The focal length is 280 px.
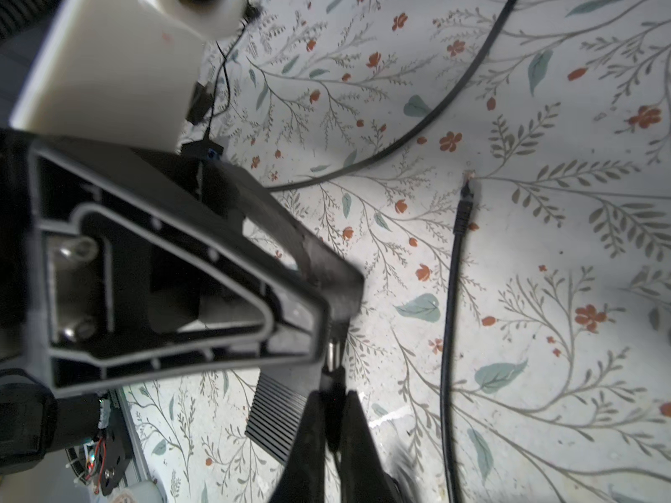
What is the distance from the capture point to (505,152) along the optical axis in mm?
200

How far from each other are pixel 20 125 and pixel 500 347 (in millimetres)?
235

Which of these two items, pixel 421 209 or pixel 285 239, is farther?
pixel 421 209

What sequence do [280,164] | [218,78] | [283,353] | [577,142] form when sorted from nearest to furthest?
1. [283,353]
2. [577,142]
3. [280,164]
4. [218,78]

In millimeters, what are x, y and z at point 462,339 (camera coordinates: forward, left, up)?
(194, -86, -56)

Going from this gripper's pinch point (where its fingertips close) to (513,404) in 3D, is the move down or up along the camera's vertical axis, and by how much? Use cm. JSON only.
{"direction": "down", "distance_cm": 3.8}

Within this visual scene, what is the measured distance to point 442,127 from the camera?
230mm

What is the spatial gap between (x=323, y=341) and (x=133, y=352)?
5.2cm

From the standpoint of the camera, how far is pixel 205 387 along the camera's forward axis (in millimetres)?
327

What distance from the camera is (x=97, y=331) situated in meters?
0.081

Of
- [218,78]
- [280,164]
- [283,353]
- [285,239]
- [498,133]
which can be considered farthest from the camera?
[218,78]

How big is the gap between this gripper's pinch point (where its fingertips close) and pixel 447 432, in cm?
13.0

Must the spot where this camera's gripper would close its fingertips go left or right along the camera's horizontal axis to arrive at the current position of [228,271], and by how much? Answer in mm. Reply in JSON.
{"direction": "left", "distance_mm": 25}

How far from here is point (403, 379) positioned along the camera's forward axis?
209 millimetres

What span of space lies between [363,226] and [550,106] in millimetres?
155

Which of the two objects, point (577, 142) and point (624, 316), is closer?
point (624, 316)

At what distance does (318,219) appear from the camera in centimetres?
28.3

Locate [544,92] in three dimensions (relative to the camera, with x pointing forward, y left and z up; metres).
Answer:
(0.194, -0.145, 0.103)

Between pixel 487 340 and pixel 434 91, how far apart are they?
0.192 m

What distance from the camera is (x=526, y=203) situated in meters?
0.188

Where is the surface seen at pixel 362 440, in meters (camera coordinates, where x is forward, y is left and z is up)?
(0.073, -0.007, -0.045)

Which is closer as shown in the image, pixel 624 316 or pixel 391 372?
pixel 624 316

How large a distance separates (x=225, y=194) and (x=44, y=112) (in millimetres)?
53

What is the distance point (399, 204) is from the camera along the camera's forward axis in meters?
0.238

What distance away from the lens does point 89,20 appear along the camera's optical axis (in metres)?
0.076

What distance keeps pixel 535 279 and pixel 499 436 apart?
9.2 centimetres

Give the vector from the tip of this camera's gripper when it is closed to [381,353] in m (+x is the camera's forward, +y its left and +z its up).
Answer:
(0.127, -0.037, -0.026)
